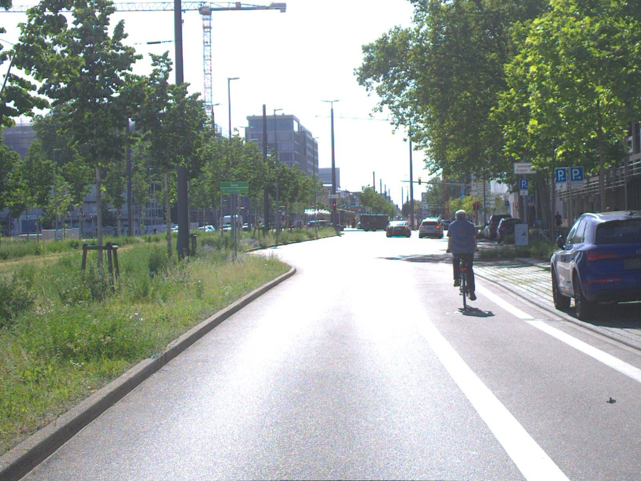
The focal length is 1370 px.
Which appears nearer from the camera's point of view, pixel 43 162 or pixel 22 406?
pixel 22 406

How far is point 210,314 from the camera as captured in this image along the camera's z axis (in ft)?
72.5

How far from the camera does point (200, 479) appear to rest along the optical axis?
27.8ft

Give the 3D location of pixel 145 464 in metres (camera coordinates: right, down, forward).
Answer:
(-1.16, 1.47, 9.11)

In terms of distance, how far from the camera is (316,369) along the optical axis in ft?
49.3

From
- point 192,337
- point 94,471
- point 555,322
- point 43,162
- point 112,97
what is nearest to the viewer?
point 94,471

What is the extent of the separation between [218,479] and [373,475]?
97cm

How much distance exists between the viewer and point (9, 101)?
1670 cm

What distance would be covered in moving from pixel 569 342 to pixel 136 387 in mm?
8048

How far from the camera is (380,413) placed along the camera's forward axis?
453 inches

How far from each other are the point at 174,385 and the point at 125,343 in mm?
1328

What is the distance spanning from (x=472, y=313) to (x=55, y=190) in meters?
52.1

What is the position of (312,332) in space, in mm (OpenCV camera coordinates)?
(-124, 1363, 20447)

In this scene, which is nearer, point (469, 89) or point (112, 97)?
point (112, 97)

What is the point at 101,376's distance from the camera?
13245mm

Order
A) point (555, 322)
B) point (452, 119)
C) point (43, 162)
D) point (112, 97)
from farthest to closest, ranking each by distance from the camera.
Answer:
point (43, 162), point (452, 119), point (112, 97), point (555, 322)

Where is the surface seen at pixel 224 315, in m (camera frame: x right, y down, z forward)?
(-1.56, 1.21, 22.34)

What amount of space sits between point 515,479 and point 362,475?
0.95 meters

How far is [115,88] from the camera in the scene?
25.8 metres

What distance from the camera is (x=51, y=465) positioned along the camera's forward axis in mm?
8775

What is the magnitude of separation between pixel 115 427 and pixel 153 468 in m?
1.83

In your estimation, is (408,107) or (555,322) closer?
(555,322)

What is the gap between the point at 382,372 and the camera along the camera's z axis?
14.7m
